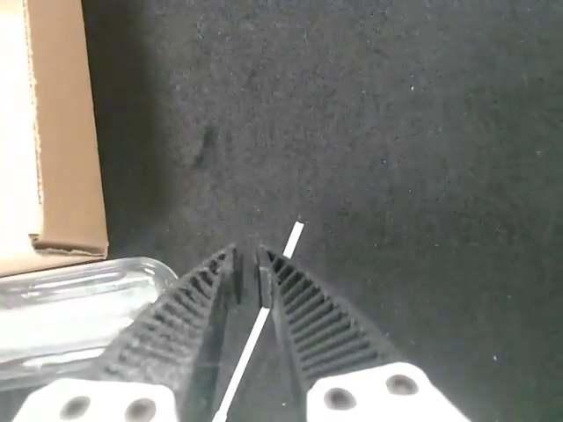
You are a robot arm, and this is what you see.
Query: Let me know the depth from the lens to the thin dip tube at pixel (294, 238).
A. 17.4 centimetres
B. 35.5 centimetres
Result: A
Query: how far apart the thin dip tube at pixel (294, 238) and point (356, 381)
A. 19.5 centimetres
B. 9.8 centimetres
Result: B
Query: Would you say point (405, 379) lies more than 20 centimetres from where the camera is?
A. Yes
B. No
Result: B
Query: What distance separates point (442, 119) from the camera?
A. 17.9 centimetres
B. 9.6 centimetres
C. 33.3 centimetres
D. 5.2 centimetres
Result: A
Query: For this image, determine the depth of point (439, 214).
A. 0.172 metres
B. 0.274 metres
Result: A
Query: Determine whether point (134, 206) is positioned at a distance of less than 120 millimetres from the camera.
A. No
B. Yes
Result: A
